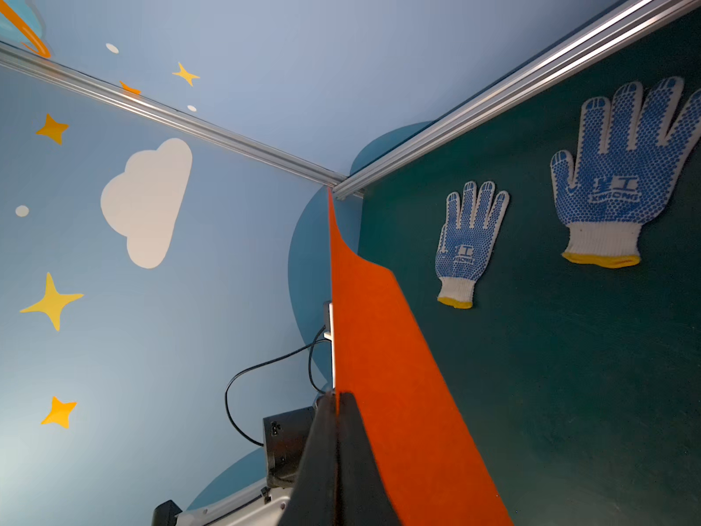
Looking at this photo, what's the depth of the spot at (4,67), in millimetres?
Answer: 538mm
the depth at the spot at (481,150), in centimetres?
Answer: 56.1cm
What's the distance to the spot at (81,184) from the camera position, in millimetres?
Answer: 596mm
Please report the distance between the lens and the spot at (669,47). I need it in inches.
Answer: 14.0in
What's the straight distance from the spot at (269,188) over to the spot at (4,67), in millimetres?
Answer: 593mm
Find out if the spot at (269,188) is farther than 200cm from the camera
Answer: no
